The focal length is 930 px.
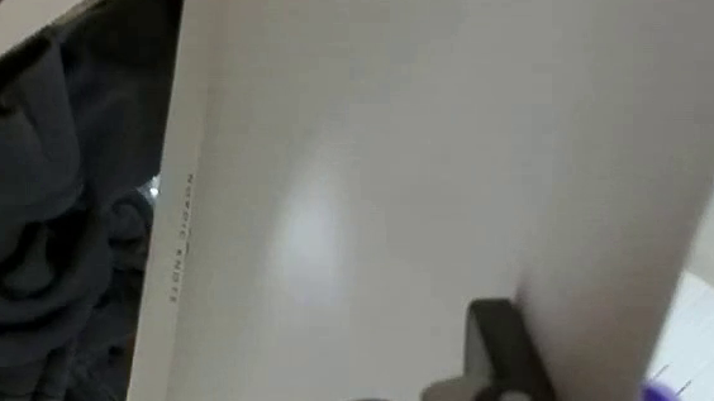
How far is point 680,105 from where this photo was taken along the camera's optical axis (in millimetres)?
121

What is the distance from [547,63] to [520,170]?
0.70 inches

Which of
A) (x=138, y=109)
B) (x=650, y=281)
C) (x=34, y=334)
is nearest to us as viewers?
(x=650, y=281)

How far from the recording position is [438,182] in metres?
0.18

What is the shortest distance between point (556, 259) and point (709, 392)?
2.51 meters

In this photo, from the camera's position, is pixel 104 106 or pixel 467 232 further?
pixel 104 106

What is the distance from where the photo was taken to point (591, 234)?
13.5cm

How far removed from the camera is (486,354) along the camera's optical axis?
0.15 meters

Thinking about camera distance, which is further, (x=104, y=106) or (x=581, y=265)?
(x=104, y=106)

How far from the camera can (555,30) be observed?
0.15 metres

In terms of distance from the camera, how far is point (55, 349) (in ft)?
2.02

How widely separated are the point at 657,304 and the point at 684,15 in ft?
0.12

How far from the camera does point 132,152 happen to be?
25.40 inches

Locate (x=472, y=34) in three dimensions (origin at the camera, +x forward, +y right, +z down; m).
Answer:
(0.173, 0.021, -0.030)

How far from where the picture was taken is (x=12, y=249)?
21.02 inches

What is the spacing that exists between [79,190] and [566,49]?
0.42 m

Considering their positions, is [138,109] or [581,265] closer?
[581,265]

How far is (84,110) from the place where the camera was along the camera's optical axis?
60.5 cm

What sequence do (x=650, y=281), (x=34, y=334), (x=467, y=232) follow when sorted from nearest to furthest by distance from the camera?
(x=650, y=281) < (x=467, y=232) < (x=34, y=334)

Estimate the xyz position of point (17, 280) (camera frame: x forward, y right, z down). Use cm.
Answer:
(53.2, -19.5, 4.6)

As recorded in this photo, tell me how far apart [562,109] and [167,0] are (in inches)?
19.33

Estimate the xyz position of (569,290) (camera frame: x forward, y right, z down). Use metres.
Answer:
(0.139, 0.032, 0.014)
